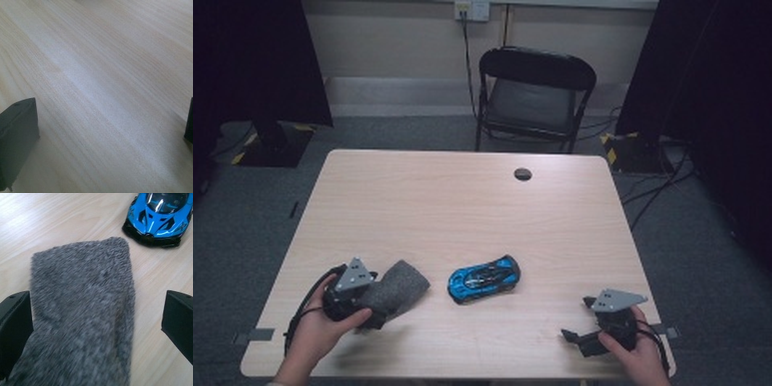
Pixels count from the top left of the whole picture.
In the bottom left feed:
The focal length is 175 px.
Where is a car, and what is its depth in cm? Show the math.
Location: (161, 215)
Endpoints: (125, 220), (189, 220)
Size in the image = 189 - 125 = 64 px
True size ≈ 6.7 cm
Distance = focal length · true size / size in the image = 175 · 6.7 / 64 = 18.3 cm
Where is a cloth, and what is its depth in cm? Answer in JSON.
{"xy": [82, 314], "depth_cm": 13.5}
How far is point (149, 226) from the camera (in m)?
0.186
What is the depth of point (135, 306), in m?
0.163
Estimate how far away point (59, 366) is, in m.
0.105
